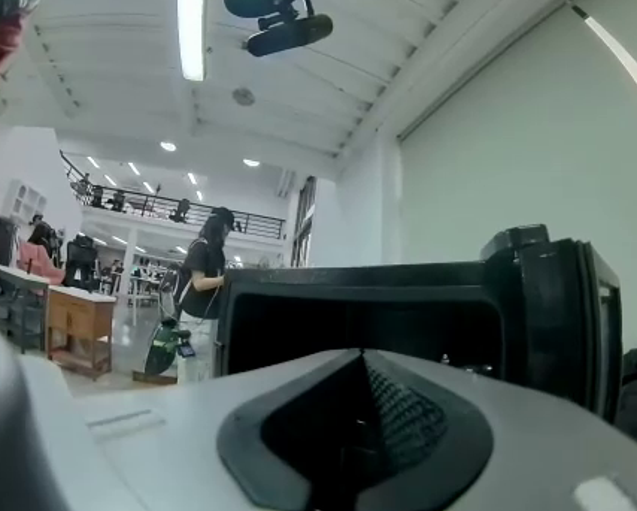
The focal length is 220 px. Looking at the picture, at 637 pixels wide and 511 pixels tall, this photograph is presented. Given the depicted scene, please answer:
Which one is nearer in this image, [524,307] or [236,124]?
[524,307]

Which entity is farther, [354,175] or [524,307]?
[354,175]

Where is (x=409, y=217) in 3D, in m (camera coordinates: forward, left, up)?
(1.673, -0.724, 0.305)

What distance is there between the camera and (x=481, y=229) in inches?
40.44

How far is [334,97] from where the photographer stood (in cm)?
194.1

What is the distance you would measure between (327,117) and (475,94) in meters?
1.565

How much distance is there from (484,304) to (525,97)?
4.692 ft

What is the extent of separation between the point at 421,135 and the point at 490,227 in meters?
1.104

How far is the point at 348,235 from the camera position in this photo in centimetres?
233.9

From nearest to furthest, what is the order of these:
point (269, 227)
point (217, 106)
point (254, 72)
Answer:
point (254, 72)
point (217, 106)
point (269, 227)

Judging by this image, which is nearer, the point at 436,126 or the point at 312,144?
the point at 436,126

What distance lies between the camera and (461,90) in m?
1.185

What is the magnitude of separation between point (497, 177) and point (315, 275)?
1269 mm

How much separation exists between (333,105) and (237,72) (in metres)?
0.993

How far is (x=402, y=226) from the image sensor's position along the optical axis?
68.93 inches

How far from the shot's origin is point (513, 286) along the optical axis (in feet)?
0.395

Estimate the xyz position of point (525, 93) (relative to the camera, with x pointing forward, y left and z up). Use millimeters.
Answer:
(712, -1090, 891)

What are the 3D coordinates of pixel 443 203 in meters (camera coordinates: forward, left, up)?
(1.327, -0.836, 0.346)

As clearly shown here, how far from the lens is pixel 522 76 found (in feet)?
2.328

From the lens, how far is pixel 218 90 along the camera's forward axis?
6.415 feet

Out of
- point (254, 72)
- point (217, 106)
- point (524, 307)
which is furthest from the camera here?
point (217, 106)

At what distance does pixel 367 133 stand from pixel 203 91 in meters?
1.827

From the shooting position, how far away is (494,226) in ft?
3.107
